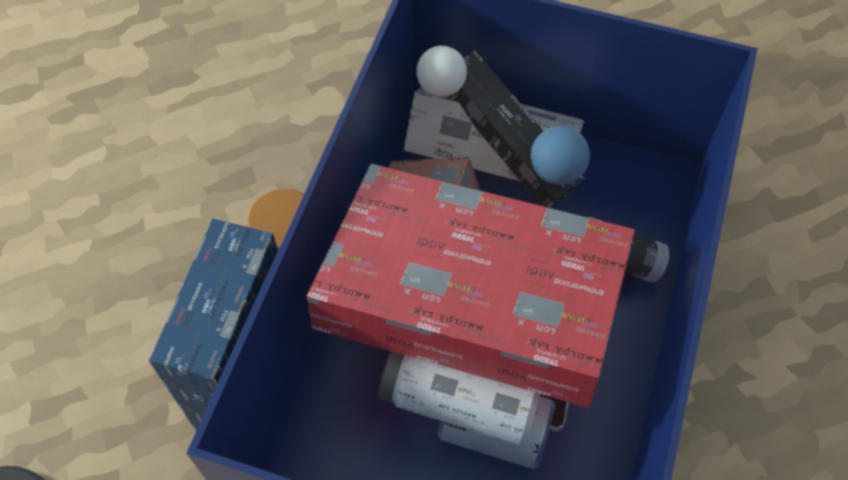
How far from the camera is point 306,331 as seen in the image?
3.533ft

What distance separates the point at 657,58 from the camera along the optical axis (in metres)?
1.088

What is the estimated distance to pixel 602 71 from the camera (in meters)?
1.135

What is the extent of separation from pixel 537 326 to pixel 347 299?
179 millimetres

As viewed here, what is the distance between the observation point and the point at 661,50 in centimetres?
107.5

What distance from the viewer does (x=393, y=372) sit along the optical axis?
3.076 ft

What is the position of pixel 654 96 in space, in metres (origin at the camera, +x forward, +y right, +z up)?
(1.144, 0.276, 0.172)

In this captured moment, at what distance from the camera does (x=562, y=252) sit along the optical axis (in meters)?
0.937

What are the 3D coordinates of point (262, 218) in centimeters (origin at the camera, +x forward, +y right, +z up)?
(106.1, -17.9, 2.4)

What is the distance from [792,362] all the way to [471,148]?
0.447 m

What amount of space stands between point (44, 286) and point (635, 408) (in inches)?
27.84

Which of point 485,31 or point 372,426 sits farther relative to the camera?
point 485,31

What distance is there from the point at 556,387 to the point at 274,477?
26.9cm

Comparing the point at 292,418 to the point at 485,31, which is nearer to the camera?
the point at 292,418

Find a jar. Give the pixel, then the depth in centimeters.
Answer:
(459, 398), 92.5 centimeters

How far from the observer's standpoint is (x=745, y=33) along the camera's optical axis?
4.371 ft

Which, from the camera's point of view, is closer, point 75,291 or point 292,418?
point 292,418

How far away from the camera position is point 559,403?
105.8 cm
